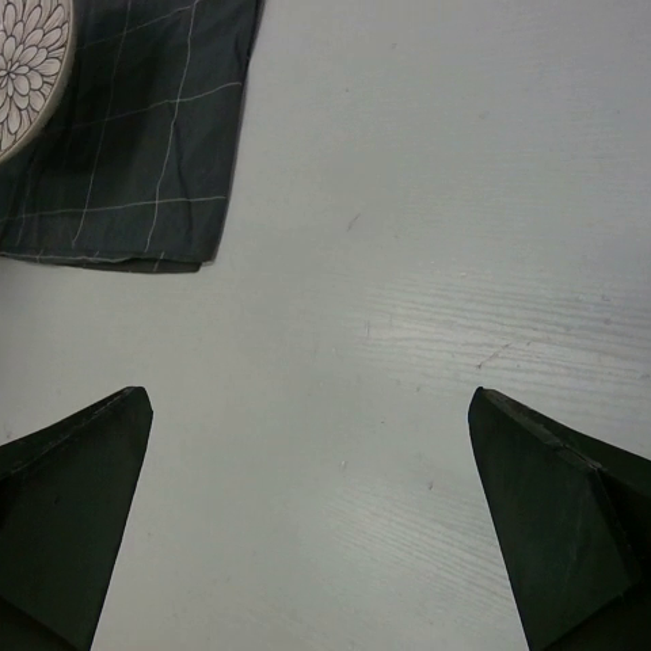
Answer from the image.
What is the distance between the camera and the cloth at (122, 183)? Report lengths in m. Around 0.456 m.
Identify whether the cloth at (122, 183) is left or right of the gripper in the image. Left.
